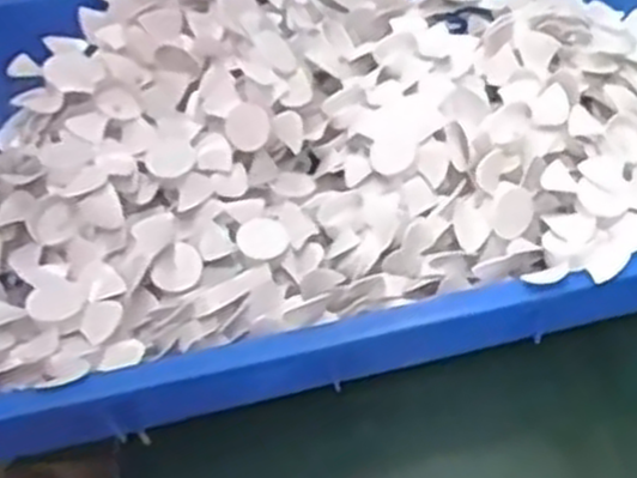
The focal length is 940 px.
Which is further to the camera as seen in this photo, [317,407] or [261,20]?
[261,20]

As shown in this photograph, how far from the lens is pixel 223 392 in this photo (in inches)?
22.27

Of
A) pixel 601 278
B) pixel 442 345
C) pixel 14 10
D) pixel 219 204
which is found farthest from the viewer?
pixel 14 10

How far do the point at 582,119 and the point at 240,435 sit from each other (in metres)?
0.279

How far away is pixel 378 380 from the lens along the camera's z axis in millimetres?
580

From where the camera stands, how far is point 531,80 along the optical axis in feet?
1.984

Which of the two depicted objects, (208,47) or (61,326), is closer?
(61,326)

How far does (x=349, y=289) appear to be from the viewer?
54.3 cm

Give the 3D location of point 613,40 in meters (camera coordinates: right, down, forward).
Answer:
(0.199, -0.135, 0.623)

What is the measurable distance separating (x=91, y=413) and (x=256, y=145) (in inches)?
8.44

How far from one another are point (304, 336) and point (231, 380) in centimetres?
4.9

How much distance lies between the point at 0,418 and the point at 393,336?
20.9 cm

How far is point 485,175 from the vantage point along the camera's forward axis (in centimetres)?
53.5

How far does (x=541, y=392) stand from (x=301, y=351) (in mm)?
149

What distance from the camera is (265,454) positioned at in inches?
22.42

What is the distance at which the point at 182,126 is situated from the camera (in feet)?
2.250

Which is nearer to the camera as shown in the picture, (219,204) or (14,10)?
(219,204)

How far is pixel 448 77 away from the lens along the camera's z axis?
650 millimetres

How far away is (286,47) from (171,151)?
0.107m

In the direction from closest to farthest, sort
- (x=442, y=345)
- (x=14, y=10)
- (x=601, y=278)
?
(x=601, y=278)
(x=442, y=345)
(x=14, y=10)

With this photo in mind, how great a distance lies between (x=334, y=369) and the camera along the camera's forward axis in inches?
22.24

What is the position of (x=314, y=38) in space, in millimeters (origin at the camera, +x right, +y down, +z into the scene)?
(0, -142, 695)

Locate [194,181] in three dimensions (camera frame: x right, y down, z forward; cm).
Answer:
(-7.9, -3.7, 65.5)
